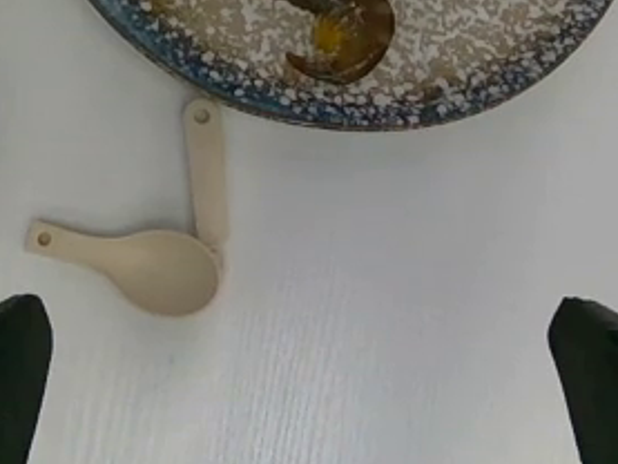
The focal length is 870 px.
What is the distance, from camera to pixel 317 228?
14.28 inches

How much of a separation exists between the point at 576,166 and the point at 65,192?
221 millimetres

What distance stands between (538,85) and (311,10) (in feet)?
0.361

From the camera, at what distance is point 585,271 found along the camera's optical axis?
1.273 ft

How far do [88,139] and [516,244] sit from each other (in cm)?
18.7

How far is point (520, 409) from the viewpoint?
14.91 inches

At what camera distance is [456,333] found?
374mm

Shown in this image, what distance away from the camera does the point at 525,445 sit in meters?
0.379

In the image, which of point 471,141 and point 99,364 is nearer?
point 99,364

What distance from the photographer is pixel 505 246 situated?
14.97 inches

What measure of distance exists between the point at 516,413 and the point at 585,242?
0.082 m

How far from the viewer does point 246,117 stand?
0.358 m

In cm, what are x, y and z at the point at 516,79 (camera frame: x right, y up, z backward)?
(8.7, 6.4, -36.4)

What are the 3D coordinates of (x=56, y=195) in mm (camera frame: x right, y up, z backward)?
(-99, 15, -341)

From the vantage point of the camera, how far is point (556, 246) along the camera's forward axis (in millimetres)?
386

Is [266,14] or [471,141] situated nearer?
[266,14]

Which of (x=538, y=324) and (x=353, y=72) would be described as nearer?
(x=353, y=72)

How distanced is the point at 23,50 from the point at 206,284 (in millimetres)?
117

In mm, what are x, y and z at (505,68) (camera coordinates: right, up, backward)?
(84, 70, -367)

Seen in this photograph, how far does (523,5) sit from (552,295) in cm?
12.8

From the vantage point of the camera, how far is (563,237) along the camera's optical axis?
0.386m
